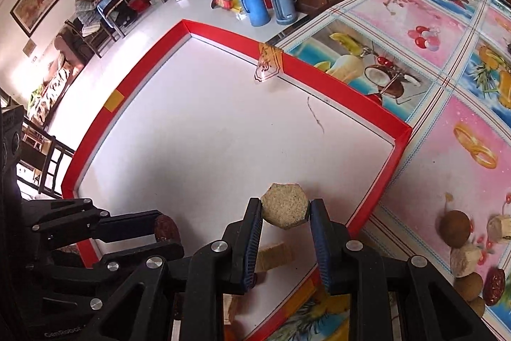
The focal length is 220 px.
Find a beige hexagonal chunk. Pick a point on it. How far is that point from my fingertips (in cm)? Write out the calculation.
Where the fingertips would meet: at (286, 208), depth ≈ 12.9 cm
Beige hexagonal chunk: at (285, 202), depth ≈ 11.3 cm
Forward = object depth - fingertip depth = 11.3 - 12.9 = -1.6 cm
Right of the fingertips ≈ -0.1 cm
Down from the fingertips ≈ -0.8 cm
Distance = √(forward² + right² + down²) = √((-1.6)² + (-0.1)² + (-0.8)²) = 1.8 cm
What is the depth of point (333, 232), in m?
0.088
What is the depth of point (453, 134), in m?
0.142
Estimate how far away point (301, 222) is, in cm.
11.0
